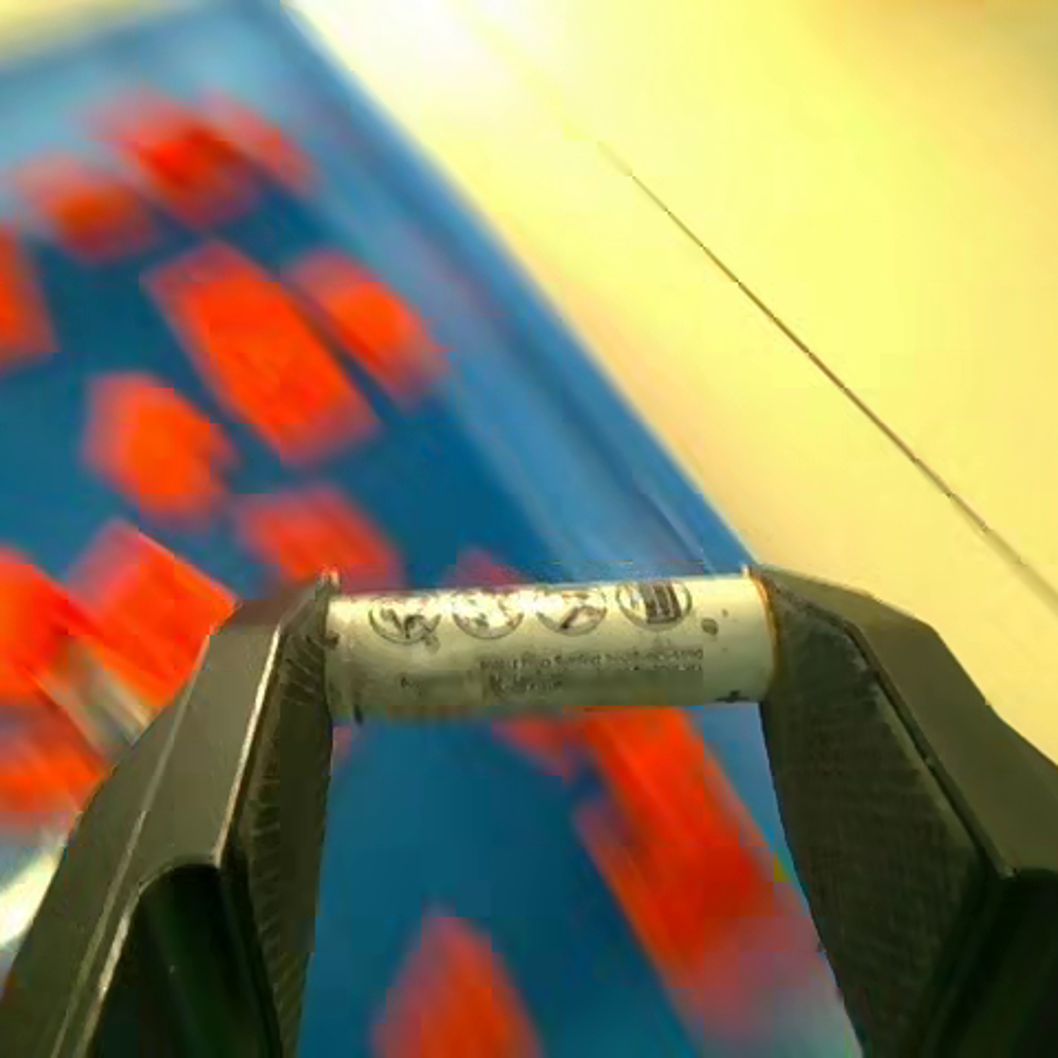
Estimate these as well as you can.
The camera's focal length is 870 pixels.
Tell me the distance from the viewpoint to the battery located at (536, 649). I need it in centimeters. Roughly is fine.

9

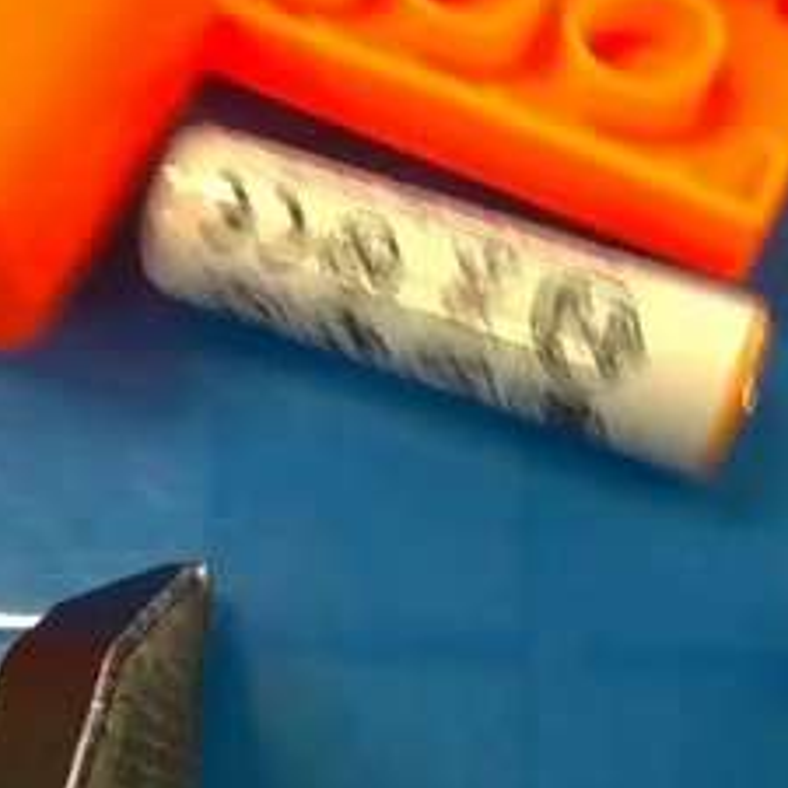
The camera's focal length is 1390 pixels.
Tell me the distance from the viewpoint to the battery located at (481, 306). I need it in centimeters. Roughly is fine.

11

